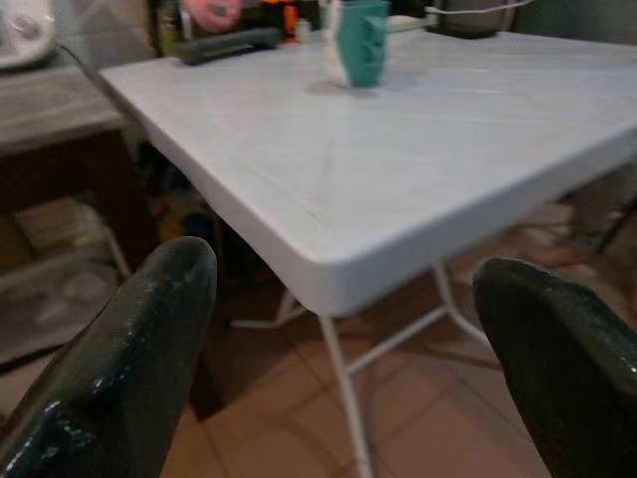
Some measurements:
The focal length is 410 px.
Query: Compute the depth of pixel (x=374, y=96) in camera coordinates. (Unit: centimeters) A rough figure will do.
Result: About 50 cm from the camera.
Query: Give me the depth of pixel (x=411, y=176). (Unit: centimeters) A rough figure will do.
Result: I'd estimate 32 cm.
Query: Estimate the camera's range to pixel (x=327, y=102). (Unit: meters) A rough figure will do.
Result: Depth: 0.49 m.
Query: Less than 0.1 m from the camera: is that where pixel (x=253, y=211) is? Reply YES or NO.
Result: NO
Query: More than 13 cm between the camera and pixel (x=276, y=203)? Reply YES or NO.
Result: YES
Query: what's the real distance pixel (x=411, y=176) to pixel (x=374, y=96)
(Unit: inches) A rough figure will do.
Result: Close to 9 in.
